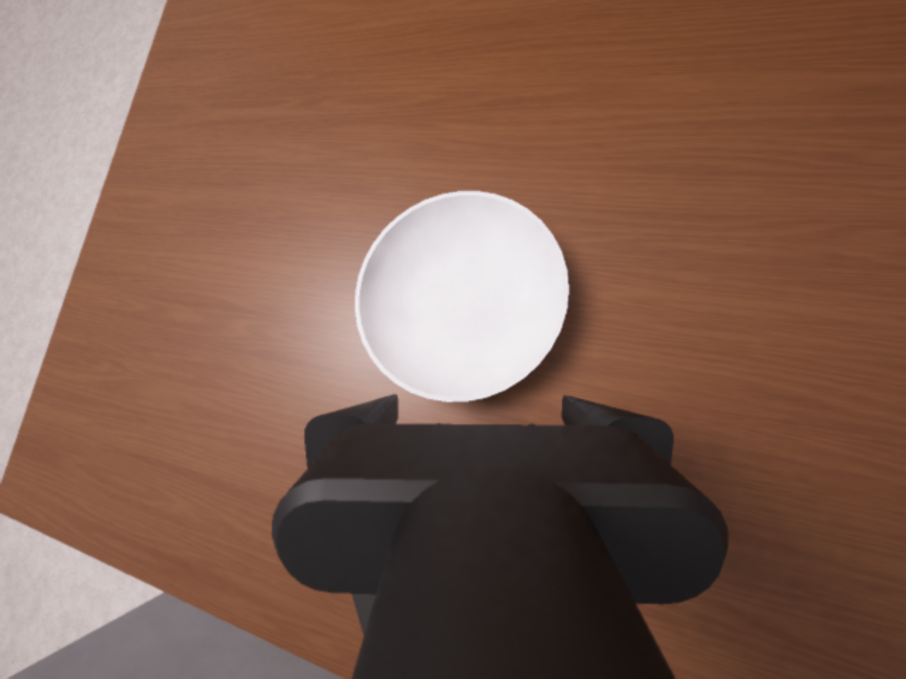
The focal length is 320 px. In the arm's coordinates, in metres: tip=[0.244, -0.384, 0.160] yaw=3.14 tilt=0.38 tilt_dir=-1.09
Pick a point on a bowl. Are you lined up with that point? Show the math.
Bowl: pixel (462, 296)
Going straight down, the gripper lands at: (492, 402)
Offset right in the picture ≈ -0.022 m
Offset up in the picture ≈ 0.083 m
Picture right, in the arm's axes = (cos(yaw), sin(yaw)) = (cos(3.14), sin(3.14)) = (-1.000, 0.002)
Picture up, in the arm's axes = (-sin(yaw), cos(yaw)) = (-0.002, -1.000)
Move = offset right × picture right + offset up × picture up = -0.022 × (-1.000, 0.002) + 0.083 × (-0.002, -1.000) = (0.022, -0.083) m
Target = tip + move = (0.244, -0.384) + (0.022, -0.083) = (0.266, -0.467) m
Distance to move = √(0.022² + (-0.083)²) = 0.086 m
Lined up (within 0.02 m)? 0.086 ≥ 0.02, so no
